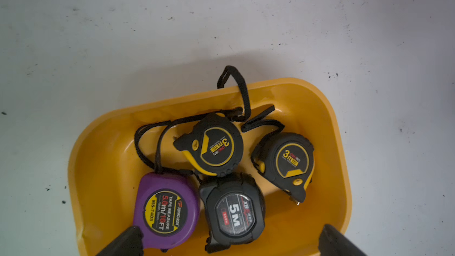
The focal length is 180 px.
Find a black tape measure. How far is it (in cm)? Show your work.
Pixel: (231, 195)
Endpoints: (205, 215), (265, 208)
Size in the image = √((265 − 205)² + (215 − 208)²) = 60 px
True size ≈ 6.2 cm
Distance from the camera = focal length × true size ÷ size in the image = 180 × 6.2 ÷ 60 = 18.6 cm
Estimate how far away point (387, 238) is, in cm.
25.5
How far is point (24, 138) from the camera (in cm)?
20.4
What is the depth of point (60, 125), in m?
0.21
